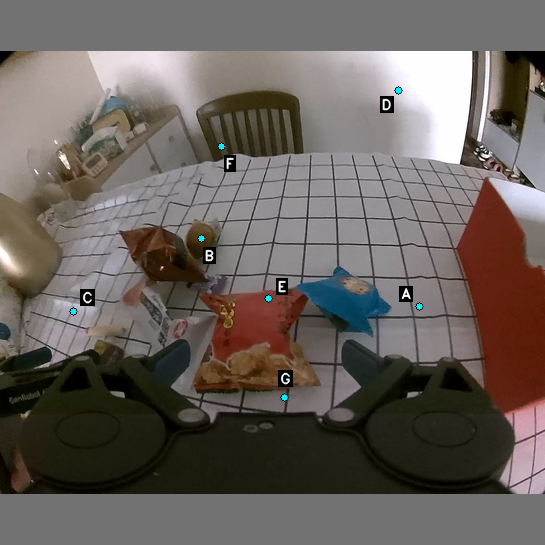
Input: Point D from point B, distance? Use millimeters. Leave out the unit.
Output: 1016
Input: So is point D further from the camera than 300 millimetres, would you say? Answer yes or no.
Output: Yes.
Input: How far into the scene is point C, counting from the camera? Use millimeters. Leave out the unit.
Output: 310
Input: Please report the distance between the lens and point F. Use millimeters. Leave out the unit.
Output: 1017
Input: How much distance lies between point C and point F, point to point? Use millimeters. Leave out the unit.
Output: 977
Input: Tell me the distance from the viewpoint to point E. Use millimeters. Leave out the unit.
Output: 202
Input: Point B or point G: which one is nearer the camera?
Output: point G
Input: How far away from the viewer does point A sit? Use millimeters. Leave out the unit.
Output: 223
